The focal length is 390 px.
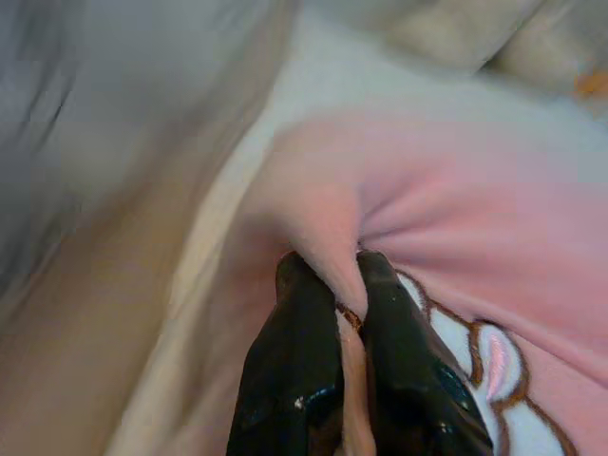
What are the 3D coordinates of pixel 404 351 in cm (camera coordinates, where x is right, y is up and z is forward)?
(1.5, -1.9, 6.1)

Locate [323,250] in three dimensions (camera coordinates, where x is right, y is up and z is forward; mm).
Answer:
(3, -4, 74)

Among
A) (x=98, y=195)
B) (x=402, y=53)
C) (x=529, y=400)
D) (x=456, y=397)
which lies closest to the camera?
(x=456, y=397)

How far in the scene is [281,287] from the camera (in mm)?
74

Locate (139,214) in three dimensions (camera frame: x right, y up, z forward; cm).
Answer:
(-9.6, 0.9, 22.1)

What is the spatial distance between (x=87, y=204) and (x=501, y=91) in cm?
95.8

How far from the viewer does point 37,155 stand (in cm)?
13.1

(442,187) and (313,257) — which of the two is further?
(442,187)

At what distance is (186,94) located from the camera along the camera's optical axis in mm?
265

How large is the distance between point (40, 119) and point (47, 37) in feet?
0.09

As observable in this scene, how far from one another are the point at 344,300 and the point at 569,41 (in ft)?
3.74

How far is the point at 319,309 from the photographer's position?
67mm

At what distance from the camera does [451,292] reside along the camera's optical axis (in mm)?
108

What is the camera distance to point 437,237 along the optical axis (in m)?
0.11

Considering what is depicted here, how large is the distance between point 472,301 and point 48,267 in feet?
0.49

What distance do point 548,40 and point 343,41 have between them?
493 millimetres

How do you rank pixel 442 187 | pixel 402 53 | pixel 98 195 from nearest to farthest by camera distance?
pixel 442 187, pixel 98 195, pixel 402 53

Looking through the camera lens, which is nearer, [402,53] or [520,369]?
[520,369]

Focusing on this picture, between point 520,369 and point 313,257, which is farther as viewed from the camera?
point 520,369

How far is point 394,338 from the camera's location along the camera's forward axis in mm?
63

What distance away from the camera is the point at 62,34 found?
5.29 inches

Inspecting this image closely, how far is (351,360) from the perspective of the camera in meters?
0.07
